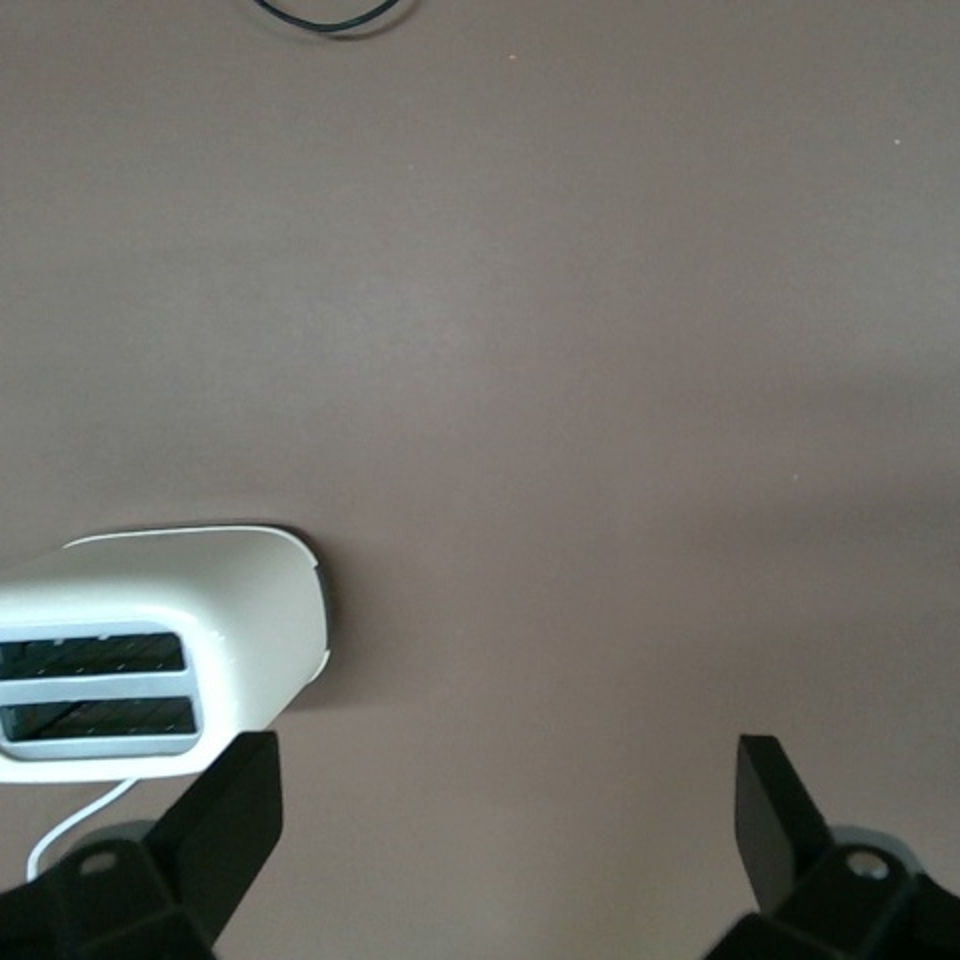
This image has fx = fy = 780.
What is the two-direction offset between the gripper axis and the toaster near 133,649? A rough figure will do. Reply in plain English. The alignment correction needed for the toaster near 133,649 in the gripper's frame is 27 cm left and 8 cm down.
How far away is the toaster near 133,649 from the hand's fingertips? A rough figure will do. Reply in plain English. The toaster near 133,649 lies roughly 45 cm from the fingertips.
